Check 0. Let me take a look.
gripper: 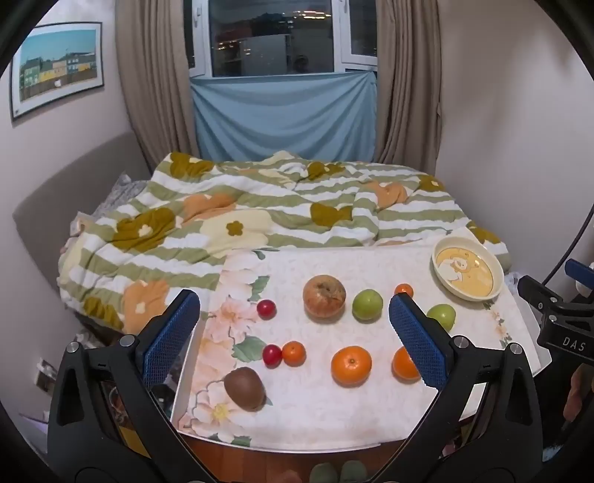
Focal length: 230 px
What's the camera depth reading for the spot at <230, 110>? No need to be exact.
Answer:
56 inches
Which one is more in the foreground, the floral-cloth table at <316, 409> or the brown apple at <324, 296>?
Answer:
the floral-cloth table
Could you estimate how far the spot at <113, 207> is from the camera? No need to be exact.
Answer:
36 inches
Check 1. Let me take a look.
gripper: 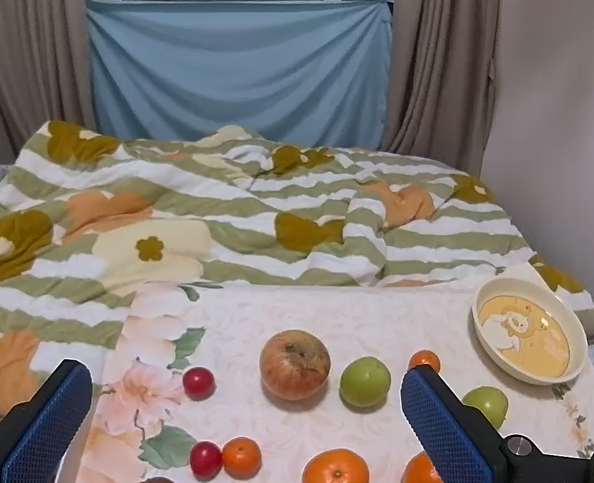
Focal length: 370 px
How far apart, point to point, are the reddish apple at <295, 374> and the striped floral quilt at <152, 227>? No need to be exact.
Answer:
25 inches
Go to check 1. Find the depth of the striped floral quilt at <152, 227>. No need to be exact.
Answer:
33 inches
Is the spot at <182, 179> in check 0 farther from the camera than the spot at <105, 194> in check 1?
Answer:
yes
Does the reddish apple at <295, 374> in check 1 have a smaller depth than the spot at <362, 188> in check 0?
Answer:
yes
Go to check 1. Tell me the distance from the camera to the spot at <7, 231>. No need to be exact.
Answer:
31 inches
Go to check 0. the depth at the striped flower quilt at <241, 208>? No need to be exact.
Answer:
38 inches
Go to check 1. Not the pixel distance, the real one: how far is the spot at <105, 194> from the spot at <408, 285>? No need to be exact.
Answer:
31 inches
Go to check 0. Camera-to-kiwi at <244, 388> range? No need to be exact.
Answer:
9 inches
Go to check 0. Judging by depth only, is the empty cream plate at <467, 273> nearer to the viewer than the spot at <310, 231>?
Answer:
yes
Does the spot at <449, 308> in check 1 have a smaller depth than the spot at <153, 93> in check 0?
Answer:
yes
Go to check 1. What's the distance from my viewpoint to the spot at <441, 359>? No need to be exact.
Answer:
17 inches
